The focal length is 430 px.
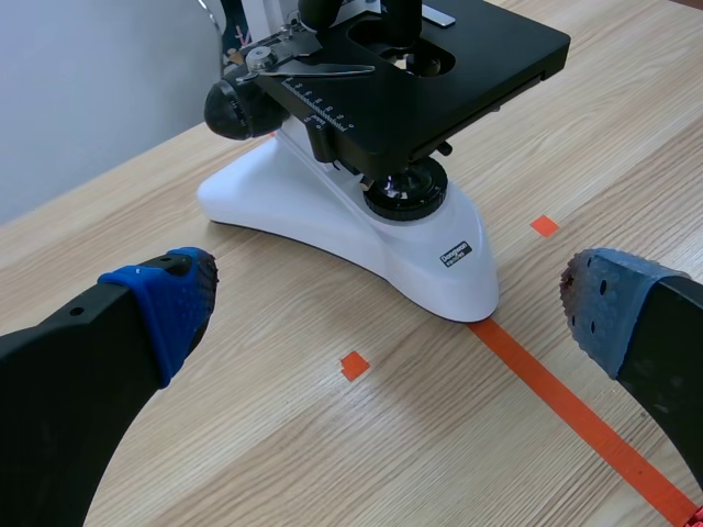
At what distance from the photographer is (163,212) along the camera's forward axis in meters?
0.459

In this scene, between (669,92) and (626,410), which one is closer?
(626,410)

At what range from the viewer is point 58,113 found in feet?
3.717

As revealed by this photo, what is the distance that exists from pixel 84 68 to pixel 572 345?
4.347 ft

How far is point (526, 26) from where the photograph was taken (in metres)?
0.237

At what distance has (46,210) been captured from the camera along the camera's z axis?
48.6 centimetres

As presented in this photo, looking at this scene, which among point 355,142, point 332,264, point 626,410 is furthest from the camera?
point 332,264

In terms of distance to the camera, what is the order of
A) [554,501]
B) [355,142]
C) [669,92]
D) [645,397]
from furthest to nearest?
[669,92] > [554,501] > [355,142] > [645,397]

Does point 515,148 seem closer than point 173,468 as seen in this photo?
No

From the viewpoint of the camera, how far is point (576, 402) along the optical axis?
0.976 ft

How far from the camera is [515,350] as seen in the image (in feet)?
1.063

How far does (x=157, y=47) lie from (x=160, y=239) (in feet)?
3.546

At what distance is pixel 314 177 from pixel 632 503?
31.8cm

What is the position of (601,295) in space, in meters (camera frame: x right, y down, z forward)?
(0.055, 0.005, 0.096)

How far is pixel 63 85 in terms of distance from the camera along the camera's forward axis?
43.65 inches

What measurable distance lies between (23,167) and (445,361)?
130.3cm

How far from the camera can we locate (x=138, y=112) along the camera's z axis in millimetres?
1272

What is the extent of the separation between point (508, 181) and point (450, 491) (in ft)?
0.940

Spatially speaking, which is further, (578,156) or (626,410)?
(578,156)

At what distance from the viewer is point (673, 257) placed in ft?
1.157

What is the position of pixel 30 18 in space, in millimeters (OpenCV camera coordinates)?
(-753, -588, 993)

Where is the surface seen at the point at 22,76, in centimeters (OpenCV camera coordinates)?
(-81.0, -47.6, 104.1)
